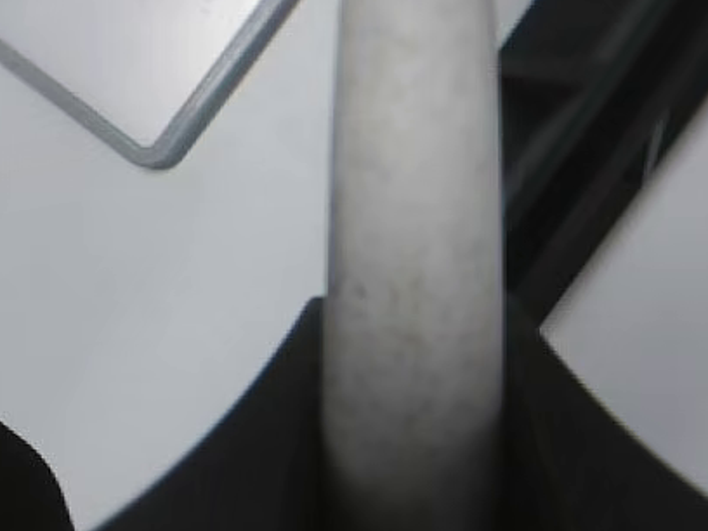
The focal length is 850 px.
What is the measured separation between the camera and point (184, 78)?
0.345m

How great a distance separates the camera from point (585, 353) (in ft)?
1.135

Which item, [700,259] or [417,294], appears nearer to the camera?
[417,294]

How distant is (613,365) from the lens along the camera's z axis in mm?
345

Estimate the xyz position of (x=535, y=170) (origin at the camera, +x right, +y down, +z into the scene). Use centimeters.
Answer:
(4.9, -2.6, 22.8)

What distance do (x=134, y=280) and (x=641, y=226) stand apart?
209 mm

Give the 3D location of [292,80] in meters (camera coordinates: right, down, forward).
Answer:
(-0.025, -0.076, 0.347)

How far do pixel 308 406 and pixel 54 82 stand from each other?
0.298 meters

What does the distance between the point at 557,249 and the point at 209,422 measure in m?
0.192

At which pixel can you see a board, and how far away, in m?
(191, 9), 0.341 m

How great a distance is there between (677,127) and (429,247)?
0.901ft

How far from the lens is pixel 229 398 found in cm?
36.4

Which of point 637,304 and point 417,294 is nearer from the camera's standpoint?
point 417,294

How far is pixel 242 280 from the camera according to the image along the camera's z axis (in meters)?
0.359

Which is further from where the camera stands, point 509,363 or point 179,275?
point 179,275

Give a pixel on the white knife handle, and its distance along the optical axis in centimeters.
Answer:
[410,115], 8.9 centimeters

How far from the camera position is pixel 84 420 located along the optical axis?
372 mm

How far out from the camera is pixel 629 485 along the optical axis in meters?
0.073

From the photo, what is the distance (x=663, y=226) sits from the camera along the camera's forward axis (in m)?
0.336

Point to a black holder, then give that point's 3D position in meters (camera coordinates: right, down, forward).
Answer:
(644,59), at (0.076, -0.054, 0.215)
